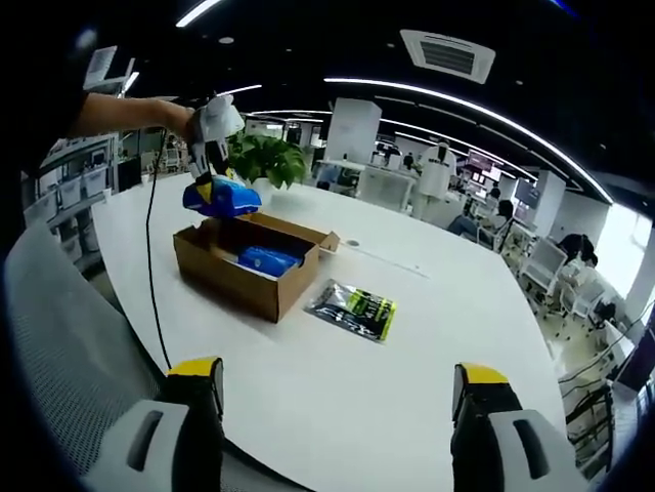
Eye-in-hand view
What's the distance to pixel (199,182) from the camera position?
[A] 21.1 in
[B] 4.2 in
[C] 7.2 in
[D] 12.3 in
D
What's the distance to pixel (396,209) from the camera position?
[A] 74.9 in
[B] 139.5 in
A
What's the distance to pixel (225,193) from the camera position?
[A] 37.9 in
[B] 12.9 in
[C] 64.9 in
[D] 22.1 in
B
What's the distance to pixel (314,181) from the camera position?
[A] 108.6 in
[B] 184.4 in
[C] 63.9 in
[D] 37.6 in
B
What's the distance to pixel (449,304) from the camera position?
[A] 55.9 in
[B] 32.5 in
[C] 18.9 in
C
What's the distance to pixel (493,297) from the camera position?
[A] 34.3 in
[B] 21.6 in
B
